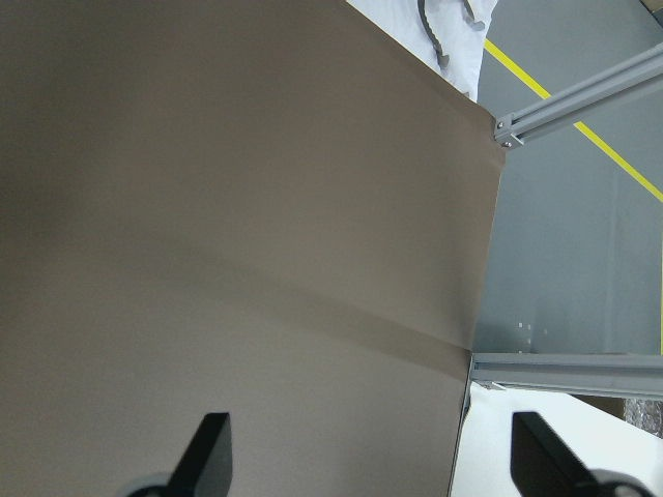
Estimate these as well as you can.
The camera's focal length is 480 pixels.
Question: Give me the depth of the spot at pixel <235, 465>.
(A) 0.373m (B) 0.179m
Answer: A

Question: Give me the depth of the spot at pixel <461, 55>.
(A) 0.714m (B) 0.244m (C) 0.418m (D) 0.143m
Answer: A

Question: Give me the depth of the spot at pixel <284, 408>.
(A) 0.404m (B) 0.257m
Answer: A

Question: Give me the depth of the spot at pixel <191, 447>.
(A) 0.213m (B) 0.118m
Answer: B

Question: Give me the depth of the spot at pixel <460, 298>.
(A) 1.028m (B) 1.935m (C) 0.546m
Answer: C

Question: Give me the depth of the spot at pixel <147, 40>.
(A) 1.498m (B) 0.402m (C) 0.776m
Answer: B

